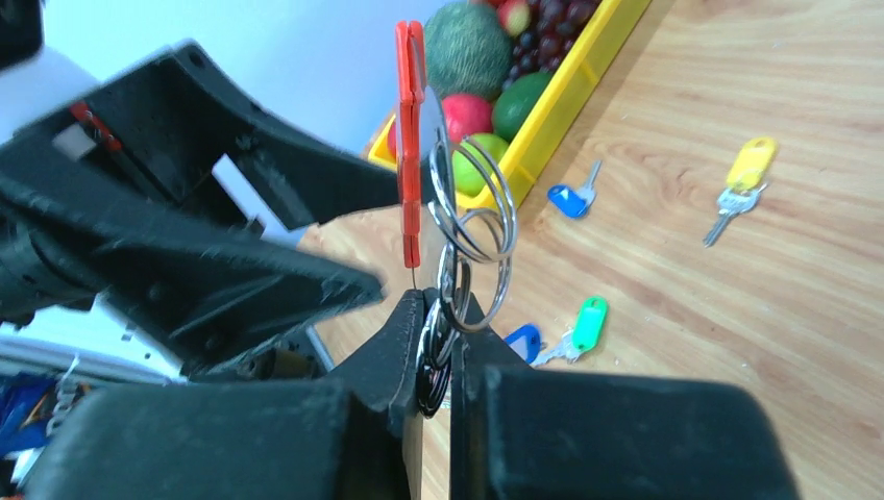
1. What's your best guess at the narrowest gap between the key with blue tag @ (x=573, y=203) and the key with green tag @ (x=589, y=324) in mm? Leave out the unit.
82
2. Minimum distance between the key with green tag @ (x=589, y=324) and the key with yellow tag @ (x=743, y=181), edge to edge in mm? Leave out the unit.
85
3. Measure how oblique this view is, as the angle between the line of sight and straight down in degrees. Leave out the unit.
49
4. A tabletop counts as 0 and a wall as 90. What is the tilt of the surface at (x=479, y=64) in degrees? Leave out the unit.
80
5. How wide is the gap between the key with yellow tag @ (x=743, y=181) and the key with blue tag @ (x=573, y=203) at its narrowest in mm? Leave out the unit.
105
